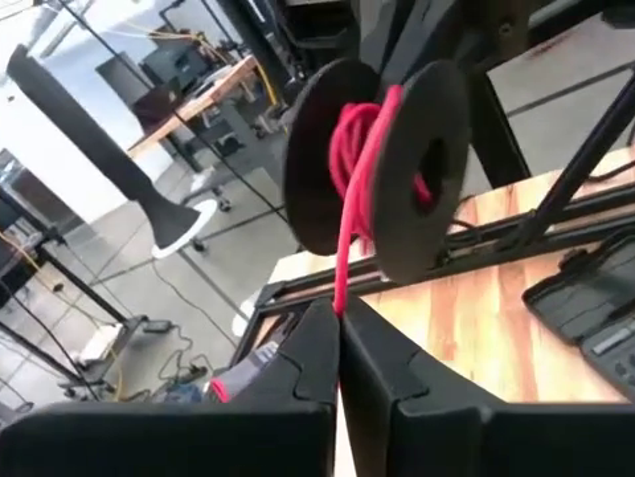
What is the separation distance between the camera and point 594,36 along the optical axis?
2608 mm

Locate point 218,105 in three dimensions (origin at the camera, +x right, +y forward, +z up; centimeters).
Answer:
(-65.9, 283.2, 88.4)

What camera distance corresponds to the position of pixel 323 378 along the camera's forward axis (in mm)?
64

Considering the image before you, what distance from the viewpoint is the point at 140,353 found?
2.987m

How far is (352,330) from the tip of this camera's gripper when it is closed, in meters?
0.025

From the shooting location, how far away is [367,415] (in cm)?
7.6

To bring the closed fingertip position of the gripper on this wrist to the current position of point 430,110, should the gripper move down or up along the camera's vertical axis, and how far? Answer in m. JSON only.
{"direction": "up", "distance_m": 0.057}

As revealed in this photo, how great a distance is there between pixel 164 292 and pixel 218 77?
1.794 meters

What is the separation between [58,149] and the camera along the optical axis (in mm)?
4190

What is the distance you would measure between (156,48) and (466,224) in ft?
13.405

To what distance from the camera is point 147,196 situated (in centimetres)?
201.3

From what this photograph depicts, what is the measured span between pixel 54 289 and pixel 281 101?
7.521 ft

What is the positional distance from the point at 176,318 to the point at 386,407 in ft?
10.657

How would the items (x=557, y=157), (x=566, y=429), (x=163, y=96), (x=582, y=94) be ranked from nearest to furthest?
(x=566, y=429) → (x=557, y=157) → (x=582, y=94) → (x=163, y=96)

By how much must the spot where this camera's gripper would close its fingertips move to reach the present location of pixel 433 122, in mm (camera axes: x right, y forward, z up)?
(28, 17, 54)

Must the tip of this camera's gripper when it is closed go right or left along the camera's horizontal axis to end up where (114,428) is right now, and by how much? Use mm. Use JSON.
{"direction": "left", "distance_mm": 22}

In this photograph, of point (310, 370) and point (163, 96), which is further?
point (163, 96)

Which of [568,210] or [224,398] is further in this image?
[224,398]

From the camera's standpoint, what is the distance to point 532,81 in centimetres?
262.4

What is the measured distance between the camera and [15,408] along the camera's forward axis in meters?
2.445

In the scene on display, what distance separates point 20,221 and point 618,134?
117.96 inches

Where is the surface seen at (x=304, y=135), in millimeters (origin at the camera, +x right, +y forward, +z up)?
(-4, 130, 31)

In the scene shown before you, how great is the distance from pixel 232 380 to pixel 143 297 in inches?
132.38

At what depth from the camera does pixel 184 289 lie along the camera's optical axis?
3.386 m

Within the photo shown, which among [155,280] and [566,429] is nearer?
[566,429]

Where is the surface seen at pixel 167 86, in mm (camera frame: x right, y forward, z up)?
(-1190, 3343, 1197)

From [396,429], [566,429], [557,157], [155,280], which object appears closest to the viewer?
[566,429]
